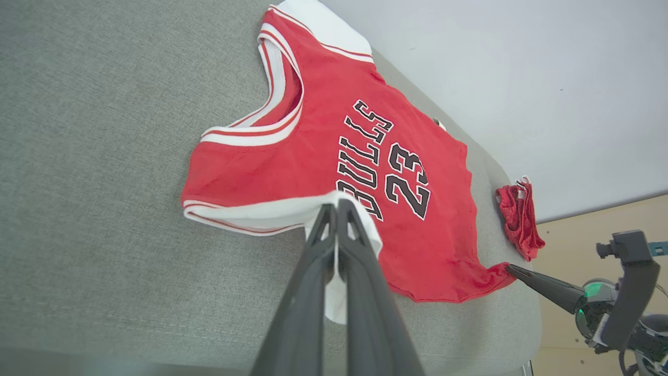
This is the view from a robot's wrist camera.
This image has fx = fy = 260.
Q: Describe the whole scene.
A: A red sleeveless sports jersey with white trim lies spread on a grey surface, with a smaller crumpled red item near the far edge. A dark gripper reaches in from the bottom and holds part of the fabric. On the right, another robot arm with a dark pointed gripper touches the jersey's edge.
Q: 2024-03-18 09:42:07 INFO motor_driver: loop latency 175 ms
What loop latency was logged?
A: 175 ms
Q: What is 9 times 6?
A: 9 times 6 is 54.
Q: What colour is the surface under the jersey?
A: Grey
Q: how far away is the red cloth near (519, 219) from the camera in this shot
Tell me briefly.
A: Its depth is about 491 mm.
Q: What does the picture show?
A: Two robot grippers are handling a red Bulls jersey on a grey surface.
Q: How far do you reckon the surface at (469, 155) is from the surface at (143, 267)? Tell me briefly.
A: Around 572 mm.
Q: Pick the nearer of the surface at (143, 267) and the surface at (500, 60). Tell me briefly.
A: The surface at (143, 267), I think.
